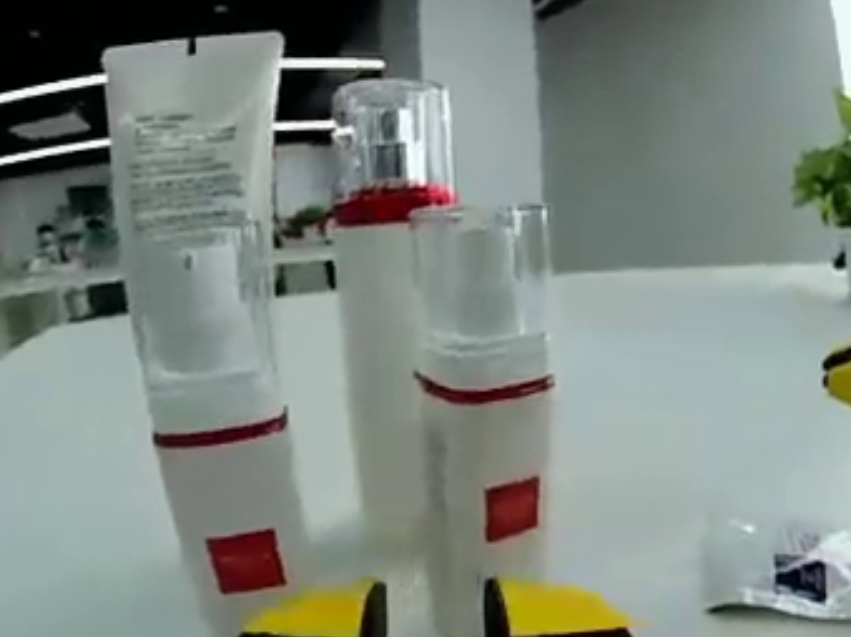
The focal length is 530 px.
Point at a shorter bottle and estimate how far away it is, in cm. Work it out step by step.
Position in the image: (483, 267)
Endpoints: (425, 436), (548, 432)
Size in the image = sqrt((548 - 425)^2 + (436 - 432)^2) = 123 px
Actual size: about 2.9 cm
Distance from the camera = focal length * actual size / size in the image = 530 * 2.9 / 123 = 12.5 cm
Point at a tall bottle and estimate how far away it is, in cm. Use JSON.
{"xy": [392, 124], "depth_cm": 16.9}
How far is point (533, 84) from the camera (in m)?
2.71
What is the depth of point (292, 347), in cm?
53.3
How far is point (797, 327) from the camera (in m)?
0.53
